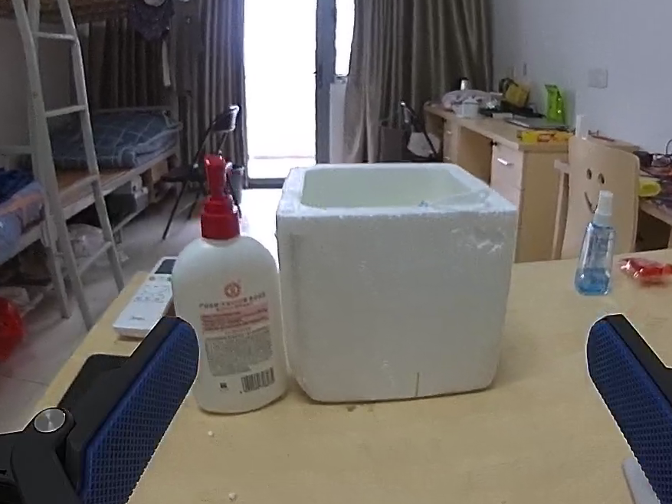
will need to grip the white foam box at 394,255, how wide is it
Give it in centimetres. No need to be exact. 17
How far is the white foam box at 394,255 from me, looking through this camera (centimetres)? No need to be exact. 32
